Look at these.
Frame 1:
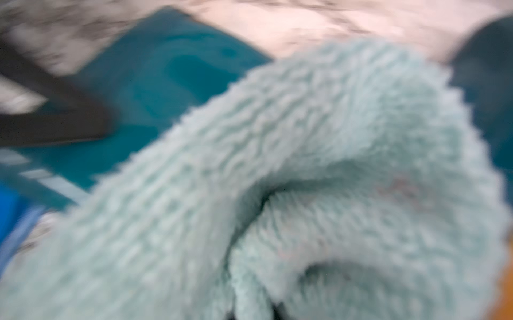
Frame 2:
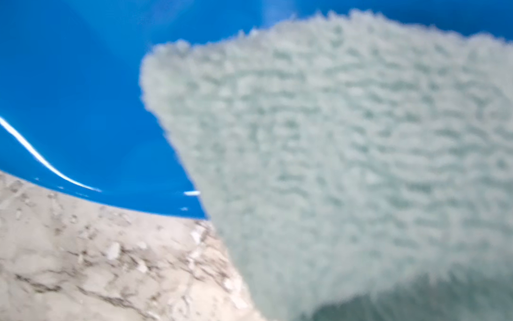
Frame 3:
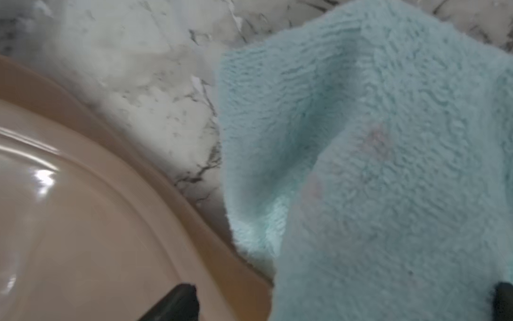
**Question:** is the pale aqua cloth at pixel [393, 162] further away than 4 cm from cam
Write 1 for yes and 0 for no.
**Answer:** 1

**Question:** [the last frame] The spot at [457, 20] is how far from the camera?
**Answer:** 9.2 cm

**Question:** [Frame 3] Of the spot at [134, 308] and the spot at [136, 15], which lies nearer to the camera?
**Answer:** the spot at [136, 15]

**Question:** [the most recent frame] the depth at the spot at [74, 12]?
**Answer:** 14.1 cm

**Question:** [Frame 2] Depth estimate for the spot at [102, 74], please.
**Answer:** 15.4 cm

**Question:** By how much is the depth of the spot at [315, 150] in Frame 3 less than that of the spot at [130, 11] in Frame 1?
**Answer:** 10.0 cm

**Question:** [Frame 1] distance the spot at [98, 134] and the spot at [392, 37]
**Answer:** 29.1 cm

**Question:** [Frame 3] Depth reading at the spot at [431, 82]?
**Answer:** 7.4 cm

